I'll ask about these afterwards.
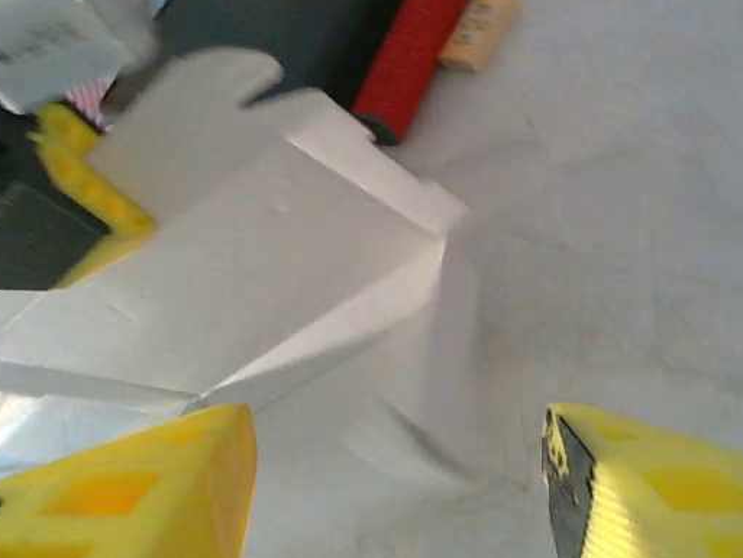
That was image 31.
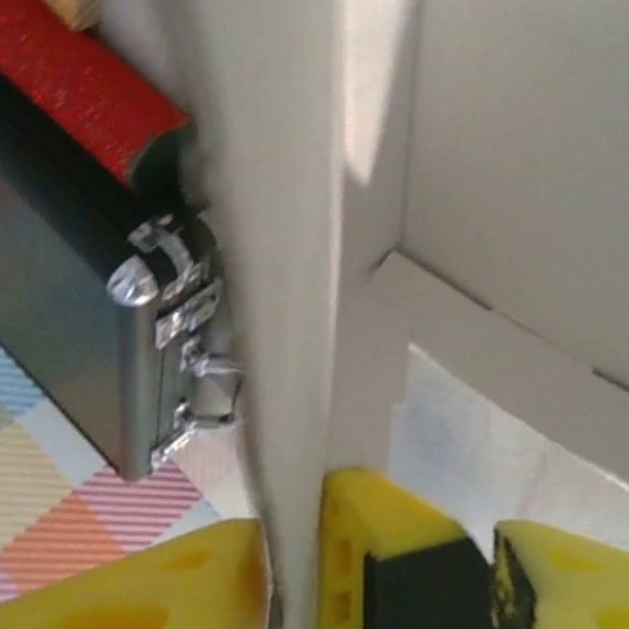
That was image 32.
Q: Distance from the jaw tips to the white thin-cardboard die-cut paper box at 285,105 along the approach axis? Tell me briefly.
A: 21.2 centimeters from the fingertips.
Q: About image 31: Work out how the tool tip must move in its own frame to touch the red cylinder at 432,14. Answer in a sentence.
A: 2.7 centimeters right, 2.6 centimeters up and 34.3 centimeters forward to get there.
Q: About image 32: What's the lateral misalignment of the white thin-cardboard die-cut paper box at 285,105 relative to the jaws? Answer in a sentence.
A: My estimate is 3.3 centimeters left.
